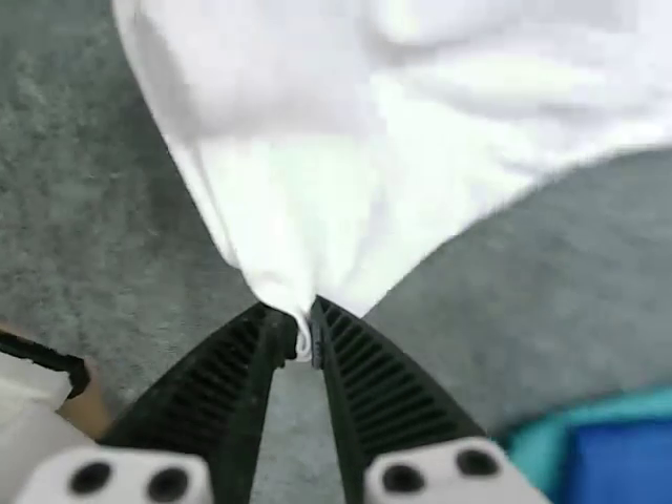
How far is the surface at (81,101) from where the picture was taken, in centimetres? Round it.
17

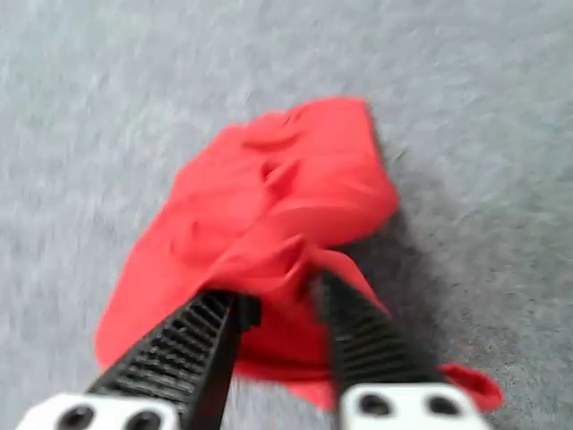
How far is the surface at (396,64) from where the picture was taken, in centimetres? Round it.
34

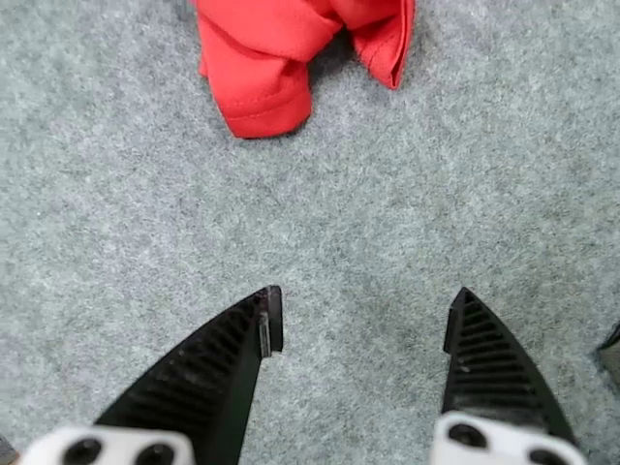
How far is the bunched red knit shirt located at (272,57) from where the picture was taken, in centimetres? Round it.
16

